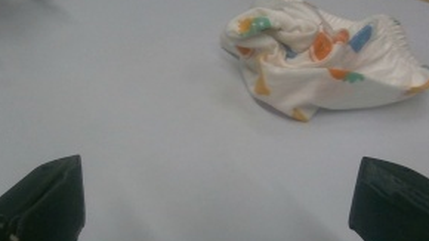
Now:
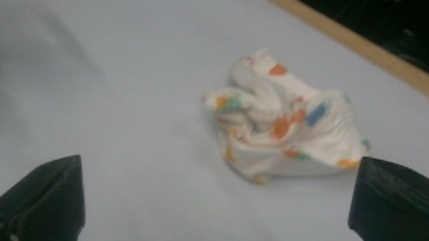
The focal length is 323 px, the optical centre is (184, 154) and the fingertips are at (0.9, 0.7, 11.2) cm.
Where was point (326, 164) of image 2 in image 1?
[385, 85]
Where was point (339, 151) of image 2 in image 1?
[395, 78]
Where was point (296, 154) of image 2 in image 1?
[346, 74]
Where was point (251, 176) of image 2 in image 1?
[289, 111]
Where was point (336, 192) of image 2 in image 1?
[400, 124]
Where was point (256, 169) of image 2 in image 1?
[296, 99]
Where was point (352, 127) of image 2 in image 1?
[407, 53]
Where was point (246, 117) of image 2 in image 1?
[277, 41]
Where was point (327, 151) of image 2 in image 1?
[381, 78]
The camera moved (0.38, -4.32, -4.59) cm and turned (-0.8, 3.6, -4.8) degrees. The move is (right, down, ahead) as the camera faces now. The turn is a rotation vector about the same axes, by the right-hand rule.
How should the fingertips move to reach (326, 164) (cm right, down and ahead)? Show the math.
Match in image 1: (385, 85)
Lens distortion: small
Corrected for the turn = (385, 85) rotated by (0.8, -3.6, 4.8) degrees = (363, 99)
Shift in y = 99 - 164 = -65 px
Pixels from centre = 99 - 154 = -55 px
Depth = (focal length * move down - pixels from centre * move ahead) / shift = (323 * (-4.32) - (-55) * (-4.59)) / (-65) = (-1395.36 - 252.45) / (-65) = -1647.81 / (-65) = 25.4 cm
Right of the camera = (x - centre x) * depth / focal length = (326 - 184) * 25.4 / 323 = 11.2 cm
Down from the camera = (y - centre y) * depth / focal length = (164 - 154) * 25.4 / 323 = 0.8 cm
Offset = (right, down, depth) - fingertips = (11.2, 0.8, 25.4) - (0.9, 0.7, 11.2) = (10.3, 0.1, 14.2) cm
Would closing now pinch that exact spot? no
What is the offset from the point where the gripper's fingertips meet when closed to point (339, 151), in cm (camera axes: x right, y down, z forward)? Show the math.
Match in image 1: (395, 78)
Lens distortion: small
Corrected for the turn = (395, 78) rotated by (0.8, -3.6, 4.8) degrees = (373, 93)
Shift in y = 93 - 151 = -58 px
Pixels from centre = 93 - 154 = -61 px
Depth = (focal length * move down - pixels from centre * move ahead) / shift = (323 * (-4.32) - (-61) * (-4.59)) / (-58) = (-1395.36 - 279.99) / (-58) = -1675.35 / (-58) = 28.9 cm
Right of the camera = (x - centre x) * depth / focal length = (339 - 184) * 28.9 / 323 = 13.9 cm
Down from the camera = (y - centre y) * depth / focal length = (151 - 154) * 28.9 / 323 = -0.3 cm
Offset = (right, down, depth) - fingertips = (13.9, -0.3, 28.9) - (0.9, 0.7, 11.2) = (13.0, -1.0, 17.7) cm
Would closing now pinch that exact spot? no
